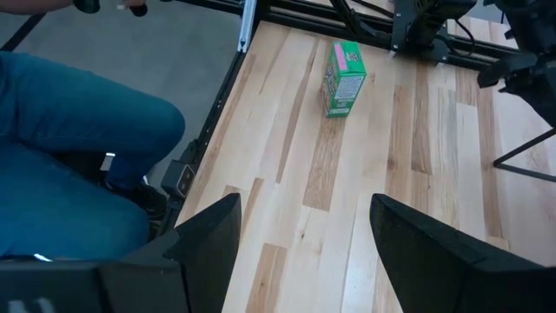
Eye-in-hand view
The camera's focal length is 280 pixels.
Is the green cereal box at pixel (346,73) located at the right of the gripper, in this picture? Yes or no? yes
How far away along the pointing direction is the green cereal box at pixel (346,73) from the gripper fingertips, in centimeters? 36.6
